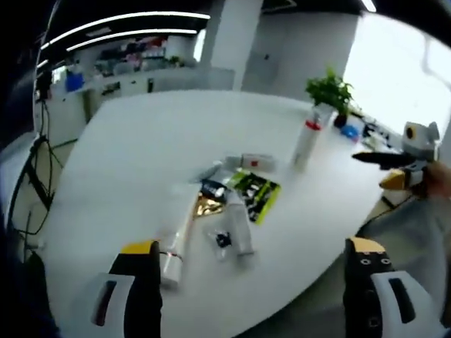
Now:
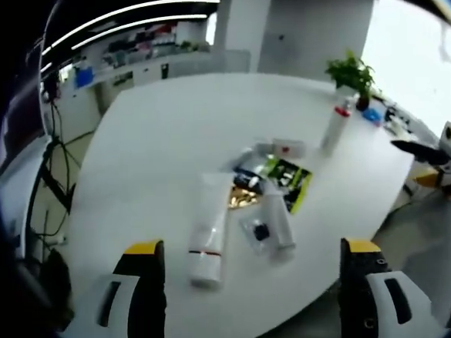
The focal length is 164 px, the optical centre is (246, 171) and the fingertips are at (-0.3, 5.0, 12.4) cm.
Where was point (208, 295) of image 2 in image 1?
[173, 297]
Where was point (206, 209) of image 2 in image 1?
[172, 216]
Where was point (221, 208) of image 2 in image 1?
[186, 215]
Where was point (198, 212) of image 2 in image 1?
[164, 218]
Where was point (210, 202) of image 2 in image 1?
[176, 210]
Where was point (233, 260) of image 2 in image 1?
[195, 265]
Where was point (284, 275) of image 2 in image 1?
[246, 282]
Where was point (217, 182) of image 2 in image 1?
[185, 192]
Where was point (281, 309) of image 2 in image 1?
[245, 317]
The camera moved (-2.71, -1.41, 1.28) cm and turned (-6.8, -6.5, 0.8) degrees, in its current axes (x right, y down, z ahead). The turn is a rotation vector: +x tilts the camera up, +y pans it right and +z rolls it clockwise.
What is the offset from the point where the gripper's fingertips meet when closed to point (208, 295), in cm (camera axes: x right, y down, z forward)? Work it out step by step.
Match in image 1: (173, 297)
Lens distortion: too large to triangulate
Estimated depth ≈ 15.7 cm
Right of the camera ≈ -4.8 cm
Down from the camera ≈ 15.4 cm
Offset = (right, down, depth) - fingertips = (-4.8, 15.4, 15.7) - (-0.3, 5.0, 12.4) = (-4.5, 10.4, 3.3) cm
Between the fingers? no
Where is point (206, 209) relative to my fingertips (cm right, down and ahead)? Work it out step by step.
Match in image 1: (172, 216)
Lens distortion: too large to triangulate
Estimated depth ≈ 22.4 cm
Right of the camera ≈ -5.7 cm
Down from the camera ≈ 5.3 cm
Offset = (right, down, depth) - fingertips = (-5.7, 5.3, 22.4) - (-0.3, 5.0, 12.4) = (-5.4, 0.3, 10.0) cm
Between the fingers? no
